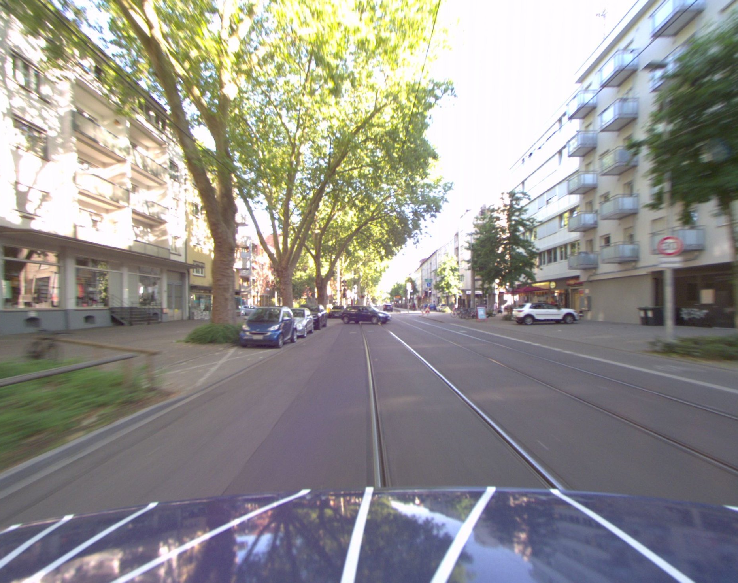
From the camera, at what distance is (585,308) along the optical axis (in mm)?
26238

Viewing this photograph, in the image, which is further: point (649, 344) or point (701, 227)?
point (701, 227)

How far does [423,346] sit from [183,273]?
2544cm

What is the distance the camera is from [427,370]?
8799mm

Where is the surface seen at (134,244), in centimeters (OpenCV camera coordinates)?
(-1554, -307, 2411)

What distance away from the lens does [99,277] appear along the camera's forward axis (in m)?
22.5

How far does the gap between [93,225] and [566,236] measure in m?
34.2

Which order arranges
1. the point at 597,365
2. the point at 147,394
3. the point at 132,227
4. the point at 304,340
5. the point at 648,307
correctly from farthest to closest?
1. the point at 132,227
2. the point at 648,307
3. the point at 304,340
4. the point at 597,365
5. the point at 147,394

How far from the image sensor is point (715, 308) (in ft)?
53.9

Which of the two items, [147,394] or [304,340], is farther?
[304,340]

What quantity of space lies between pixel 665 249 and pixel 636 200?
12789 mm

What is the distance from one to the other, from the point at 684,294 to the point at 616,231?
206 inches

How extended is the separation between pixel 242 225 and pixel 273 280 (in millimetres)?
34832

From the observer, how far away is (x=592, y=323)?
2326 cm

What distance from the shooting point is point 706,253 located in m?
16.6

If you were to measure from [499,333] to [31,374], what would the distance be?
18102mm

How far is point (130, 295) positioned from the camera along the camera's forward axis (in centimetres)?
2415

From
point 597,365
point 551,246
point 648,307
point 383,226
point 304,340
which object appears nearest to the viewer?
point 597,365

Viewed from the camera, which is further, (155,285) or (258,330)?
(155,285)

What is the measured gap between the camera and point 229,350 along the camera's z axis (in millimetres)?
12791

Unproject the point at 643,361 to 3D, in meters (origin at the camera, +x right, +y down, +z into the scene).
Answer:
(7.78, 2.00, 10.07)

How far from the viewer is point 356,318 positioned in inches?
1104

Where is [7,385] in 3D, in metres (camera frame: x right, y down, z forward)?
(-5.74, 1.50, 5.68)
